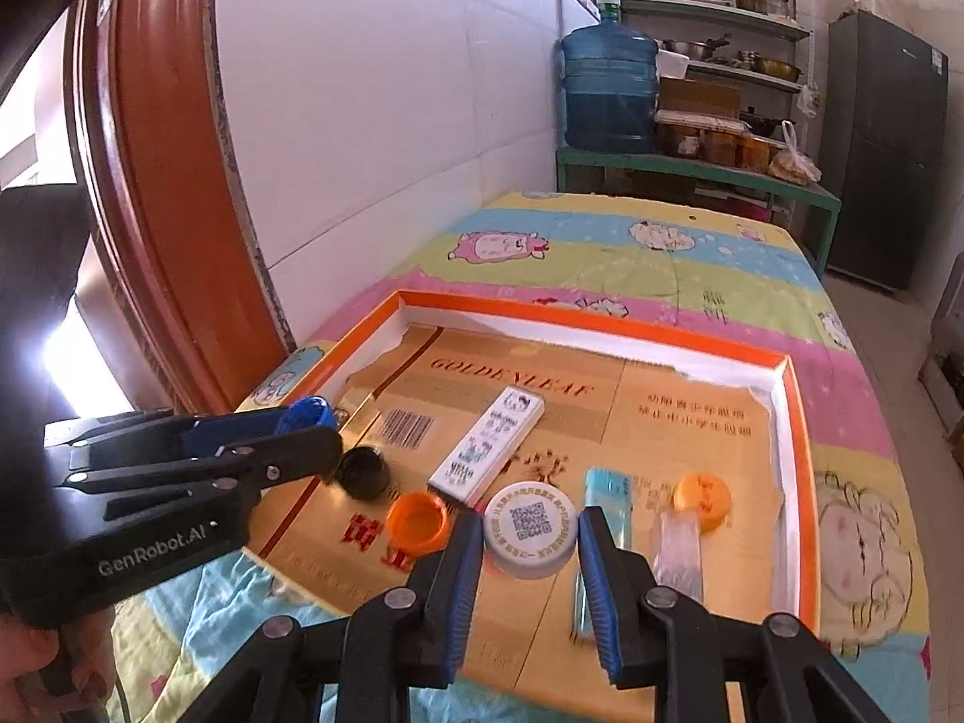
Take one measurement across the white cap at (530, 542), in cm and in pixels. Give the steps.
Actual size: about 3.0 cm
Opposite edges: (530, 481), (530, 579)
Size in the image = 579 - 481 = 98 px
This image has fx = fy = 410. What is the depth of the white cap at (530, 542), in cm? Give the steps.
Depth = focal length * actual size / size in the image = 410 * 3.0 / 98 = 12.6 cm
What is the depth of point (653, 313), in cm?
33.4
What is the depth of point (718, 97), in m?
0.83
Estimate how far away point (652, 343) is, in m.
0.27
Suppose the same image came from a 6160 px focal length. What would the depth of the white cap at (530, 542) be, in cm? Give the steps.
Depth = focal length * actual size / size in the image = 6160 * 3.0 / 98 = 188.6 cm
